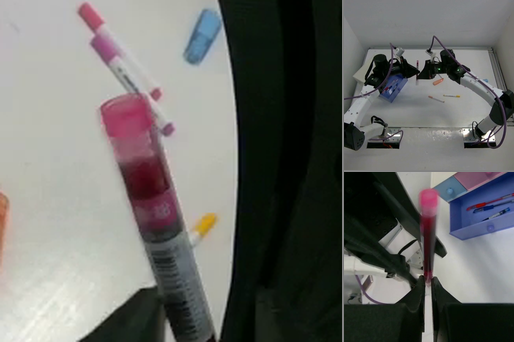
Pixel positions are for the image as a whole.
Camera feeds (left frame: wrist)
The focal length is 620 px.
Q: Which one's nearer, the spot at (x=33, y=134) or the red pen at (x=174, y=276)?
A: Of the spot at (x=33, y=134) and the red pen at (x=174, y=276), the shallower in depth is the red pen at (x=174, y=276).
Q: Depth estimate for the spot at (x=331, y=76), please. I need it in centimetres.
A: The camera is separated from the spot at (x=331, y=76) by 14.0 centimetres.
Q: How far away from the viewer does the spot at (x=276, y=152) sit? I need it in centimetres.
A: The spot at (x=276, y=152) is at a depth of 15.8 centimetres.
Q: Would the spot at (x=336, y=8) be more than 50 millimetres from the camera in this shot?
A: Yes.
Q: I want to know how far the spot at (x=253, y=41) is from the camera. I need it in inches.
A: The depth of the spot at (x=253, y=41) is 6.2 inches.
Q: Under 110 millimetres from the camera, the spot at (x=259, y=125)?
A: No.
